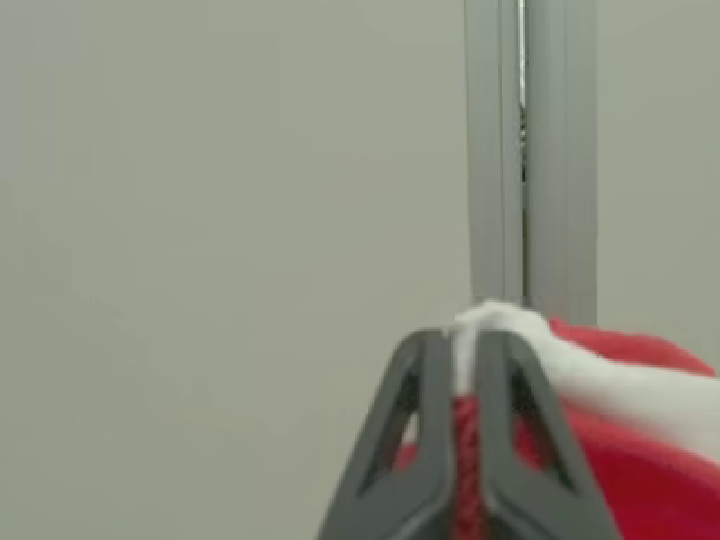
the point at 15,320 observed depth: 16.8 in
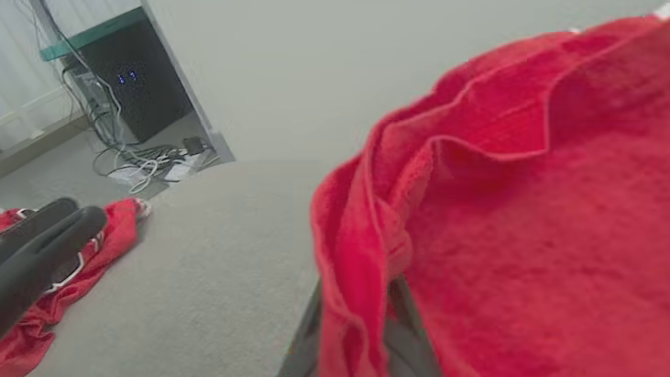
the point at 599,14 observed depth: 20.7 in
